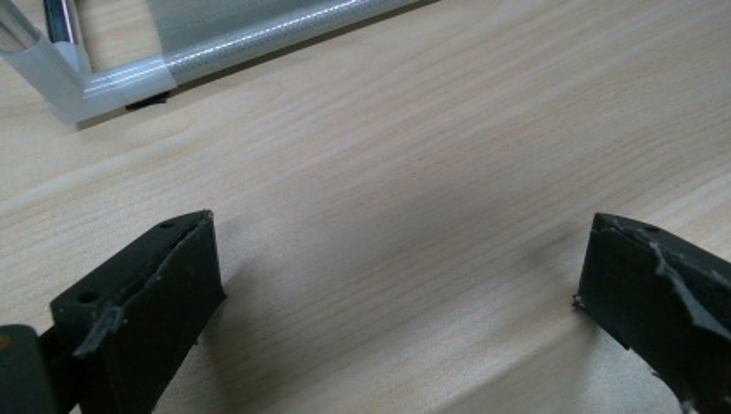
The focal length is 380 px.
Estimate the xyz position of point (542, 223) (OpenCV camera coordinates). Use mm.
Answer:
(51, 5, 108)

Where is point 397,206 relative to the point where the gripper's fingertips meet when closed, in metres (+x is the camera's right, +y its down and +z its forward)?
(0.000, -0.008, -0.003)

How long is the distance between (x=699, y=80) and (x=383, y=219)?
12.5 centimetres

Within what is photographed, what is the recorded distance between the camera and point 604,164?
11.7cm

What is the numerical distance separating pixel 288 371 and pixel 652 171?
12.2cm

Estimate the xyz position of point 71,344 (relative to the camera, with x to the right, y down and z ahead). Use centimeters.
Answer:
(-4.5, 2.1, 5.7)

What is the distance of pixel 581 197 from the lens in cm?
11.2

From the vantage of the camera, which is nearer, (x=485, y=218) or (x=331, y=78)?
(x=485, y=218)

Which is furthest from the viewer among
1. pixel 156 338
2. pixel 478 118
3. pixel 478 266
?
pixel 478 118

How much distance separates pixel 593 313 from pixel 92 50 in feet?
0.600

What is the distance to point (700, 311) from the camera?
0.060 m

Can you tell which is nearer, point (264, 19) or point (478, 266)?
point (478, 266)

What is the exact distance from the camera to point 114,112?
12.5 centimetres

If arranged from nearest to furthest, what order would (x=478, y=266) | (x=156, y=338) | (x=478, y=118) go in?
(x=156, y=338)
(x=478, y=266)
(x=478, y=118)

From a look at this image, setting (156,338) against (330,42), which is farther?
(330,42)

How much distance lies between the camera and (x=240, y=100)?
128 millimetres

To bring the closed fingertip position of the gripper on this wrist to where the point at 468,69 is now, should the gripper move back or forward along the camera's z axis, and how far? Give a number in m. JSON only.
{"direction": "forward", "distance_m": 0.020}

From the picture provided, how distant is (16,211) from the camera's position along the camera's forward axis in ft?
0.361

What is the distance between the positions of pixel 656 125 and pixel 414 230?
91 mm

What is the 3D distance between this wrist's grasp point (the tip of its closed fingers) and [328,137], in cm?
3.8

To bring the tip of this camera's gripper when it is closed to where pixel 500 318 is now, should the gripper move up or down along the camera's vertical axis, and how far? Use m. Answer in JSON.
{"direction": "down", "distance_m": 0.021}

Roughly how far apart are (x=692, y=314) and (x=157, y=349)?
0.091 m

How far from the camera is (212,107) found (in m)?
0.126

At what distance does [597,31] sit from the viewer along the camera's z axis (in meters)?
0.142

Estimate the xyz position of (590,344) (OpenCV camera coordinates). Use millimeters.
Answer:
(57, 35, 94)

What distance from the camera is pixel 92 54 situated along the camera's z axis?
138 mm

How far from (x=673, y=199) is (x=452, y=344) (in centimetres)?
8.2
